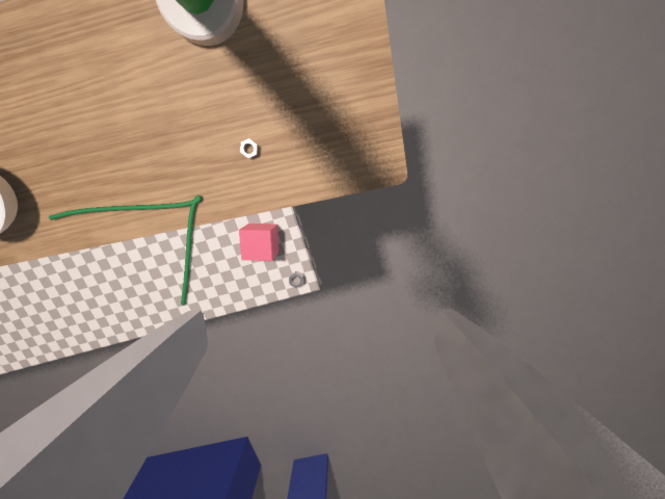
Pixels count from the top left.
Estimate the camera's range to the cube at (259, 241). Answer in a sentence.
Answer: As far as I can tell, the cube at (259, 241) is 14.2 in from the camera.
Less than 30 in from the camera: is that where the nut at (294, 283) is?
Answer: Yes.
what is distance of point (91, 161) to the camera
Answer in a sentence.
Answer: The camera is separated from point (91, 161) by 15.0 in.
